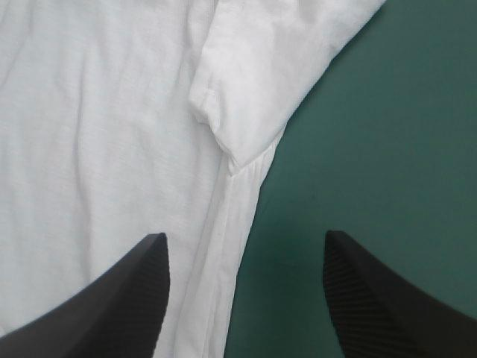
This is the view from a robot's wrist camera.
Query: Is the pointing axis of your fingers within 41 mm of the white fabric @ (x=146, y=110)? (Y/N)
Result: N.
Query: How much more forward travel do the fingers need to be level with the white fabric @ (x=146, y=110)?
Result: 205 mm.
